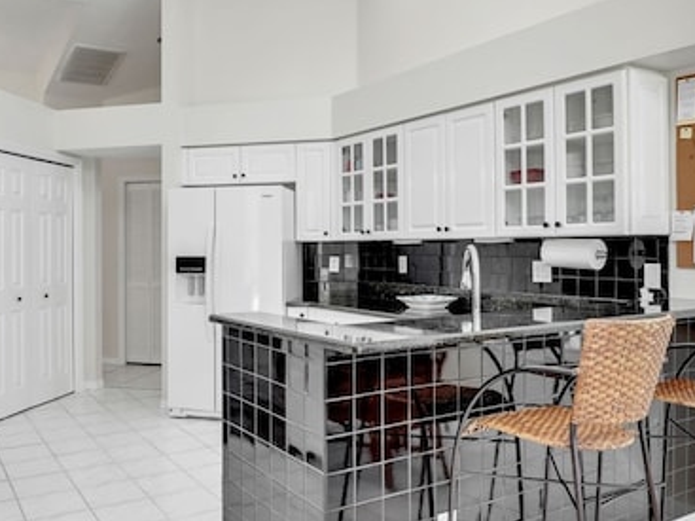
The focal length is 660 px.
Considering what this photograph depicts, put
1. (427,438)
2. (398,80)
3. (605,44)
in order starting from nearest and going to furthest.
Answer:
(427,438)
(605,44)
(398,80)

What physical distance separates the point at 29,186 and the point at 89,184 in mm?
777

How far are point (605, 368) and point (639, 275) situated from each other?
178cm

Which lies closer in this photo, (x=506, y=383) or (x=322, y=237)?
(x=506, y=383)

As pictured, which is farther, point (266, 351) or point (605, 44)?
point (605, 44)

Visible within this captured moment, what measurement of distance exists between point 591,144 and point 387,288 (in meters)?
2.01

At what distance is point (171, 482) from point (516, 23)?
344 centimetres

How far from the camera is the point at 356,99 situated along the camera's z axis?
4.92 meters

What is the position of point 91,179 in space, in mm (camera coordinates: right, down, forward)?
(-2347, -748, 5824)

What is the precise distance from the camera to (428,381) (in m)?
2.31

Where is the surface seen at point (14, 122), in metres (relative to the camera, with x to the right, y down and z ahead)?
(-2.59, -1.08, 4.85)

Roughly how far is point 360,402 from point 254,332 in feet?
1.63

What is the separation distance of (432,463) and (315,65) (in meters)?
3.99

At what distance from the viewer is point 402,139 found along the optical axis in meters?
4.60

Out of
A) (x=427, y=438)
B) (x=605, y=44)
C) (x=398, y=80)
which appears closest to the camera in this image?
(x=427, y=438)

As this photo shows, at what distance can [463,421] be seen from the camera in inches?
87.4

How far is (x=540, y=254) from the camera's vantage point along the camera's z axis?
3.97 meters

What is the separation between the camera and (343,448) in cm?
209

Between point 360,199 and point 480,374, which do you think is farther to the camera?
point 360,199

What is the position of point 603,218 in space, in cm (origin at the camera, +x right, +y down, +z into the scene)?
(123, -21, 348)

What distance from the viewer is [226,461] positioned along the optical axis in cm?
260

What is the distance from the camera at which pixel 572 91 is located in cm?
357

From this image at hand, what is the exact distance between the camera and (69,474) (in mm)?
3702
